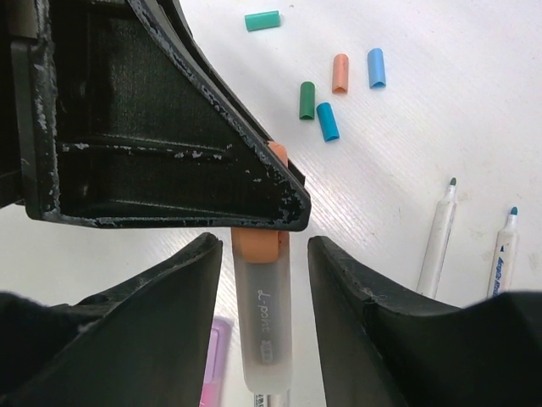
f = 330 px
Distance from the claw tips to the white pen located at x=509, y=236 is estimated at 20.0 cm.
